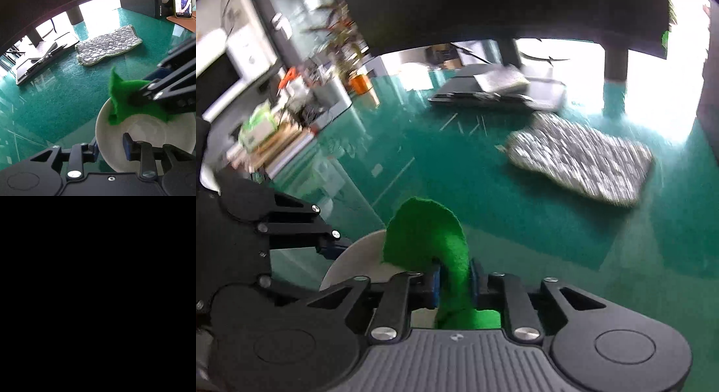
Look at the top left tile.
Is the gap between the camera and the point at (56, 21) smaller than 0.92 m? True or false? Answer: True
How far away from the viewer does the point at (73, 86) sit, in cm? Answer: 25.4 cm
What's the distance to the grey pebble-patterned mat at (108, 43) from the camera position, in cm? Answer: 28.9 cm
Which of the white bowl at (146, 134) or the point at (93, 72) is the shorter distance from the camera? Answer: The white bowl at (146, 134)
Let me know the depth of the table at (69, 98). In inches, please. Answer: 9.4 in
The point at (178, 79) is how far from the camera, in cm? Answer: 8.3 cm
